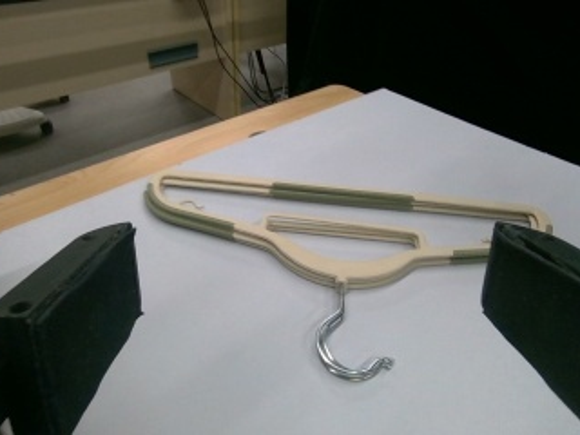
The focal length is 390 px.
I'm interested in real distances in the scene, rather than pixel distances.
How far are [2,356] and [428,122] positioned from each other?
24.06 inches

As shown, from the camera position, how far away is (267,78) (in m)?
1.987

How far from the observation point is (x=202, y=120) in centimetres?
188.6

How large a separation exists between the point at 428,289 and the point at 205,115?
5.806 ft

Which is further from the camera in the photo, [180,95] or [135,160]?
[180,95]

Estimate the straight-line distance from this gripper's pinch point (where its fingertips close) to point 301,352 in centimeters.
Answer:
19.8

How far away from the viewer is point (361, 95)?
2.321 feet

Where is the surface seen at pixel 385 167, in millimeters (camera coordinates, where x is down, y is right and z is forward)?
(-61, 116, 491)

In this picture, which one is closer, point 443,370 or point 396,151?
point 443,370

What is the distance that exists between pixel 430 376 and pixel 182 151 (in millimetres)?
410

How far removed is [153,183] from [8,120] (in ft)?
5.209

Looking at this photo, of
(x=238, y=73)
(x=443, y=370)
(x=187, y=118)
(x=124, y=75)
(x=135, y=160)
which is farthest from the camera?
(x=187, y=118)

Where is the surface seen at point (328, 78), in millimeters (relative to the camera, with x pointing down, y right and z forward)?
(-554, 153, 1579)

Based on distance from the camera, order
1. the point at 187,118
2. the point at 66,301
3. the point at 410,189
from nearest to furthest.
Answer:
the point at 66,301 → the point at 410,189 → the point at 187,118

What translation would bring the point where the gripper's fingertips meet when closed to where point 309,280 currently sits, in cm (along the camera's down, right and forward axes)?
(4.7, 1.2, 23.0)

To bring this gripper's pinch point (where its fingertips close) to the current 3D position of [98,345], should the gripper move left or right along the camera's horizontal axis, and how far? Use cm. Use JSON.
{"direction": "left", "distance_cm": 4.1}

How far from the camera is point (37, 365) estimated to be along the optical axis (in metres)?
0.059

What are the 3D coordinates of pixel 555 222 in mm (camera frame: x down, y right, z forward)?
(5, 277, 423)

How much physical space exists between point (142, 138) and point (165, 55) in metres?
0.413

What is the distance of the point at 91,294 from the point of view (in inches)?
2.88

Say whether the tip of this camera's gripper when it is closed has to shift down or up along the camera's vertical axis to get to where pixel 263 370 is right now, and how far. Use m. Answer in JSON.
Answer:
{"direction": "down", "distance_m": 0.101}

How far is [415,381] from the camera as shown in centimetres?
27.8

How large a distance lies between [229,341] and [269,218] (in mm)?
140

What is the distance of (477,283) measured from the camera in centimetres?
35.1

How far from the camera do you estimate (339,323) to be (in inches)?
12.26

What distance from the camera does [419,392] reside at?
0.893ft
